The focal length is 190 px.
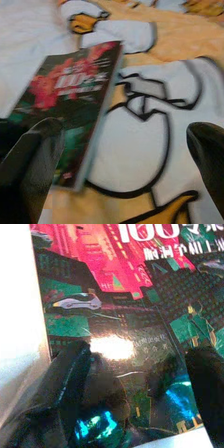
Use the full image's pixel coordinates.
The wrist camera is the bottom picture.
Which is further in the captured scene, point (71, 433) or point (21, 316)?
point (21, 316)

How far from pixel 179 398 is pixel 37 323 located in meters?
0.09

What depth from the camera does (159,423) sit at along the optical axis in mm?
103

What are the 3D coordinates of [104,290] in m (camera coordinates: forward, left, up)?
(0.110, 0.004, 0.026)

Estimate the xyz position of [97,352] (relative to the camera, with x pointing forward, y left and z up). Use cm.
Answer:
(10.5, 0.8, -0.9)

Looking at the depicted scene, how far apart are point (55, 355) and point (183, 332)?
7.7 centimetres

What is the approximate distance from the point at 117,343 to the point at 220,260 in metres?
0.10

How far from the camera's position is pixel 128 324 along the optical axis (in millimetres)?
110

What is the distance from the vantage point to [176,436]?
104 millimetres

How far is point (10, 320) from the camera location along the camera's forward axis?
0.10m

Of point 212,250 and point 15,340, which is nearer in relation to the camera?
point 15,340

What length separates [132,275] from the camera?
11.6 cm

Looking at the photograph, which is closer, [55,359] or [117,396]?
[55,359]

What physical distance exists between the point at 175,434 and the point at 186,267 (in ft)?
0.34

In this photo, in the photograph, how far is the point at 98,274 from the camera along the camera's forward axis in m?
0.11

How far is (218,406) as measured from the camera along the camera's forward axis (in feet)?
0.22

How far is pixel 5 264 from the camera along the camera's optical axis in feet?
0.34
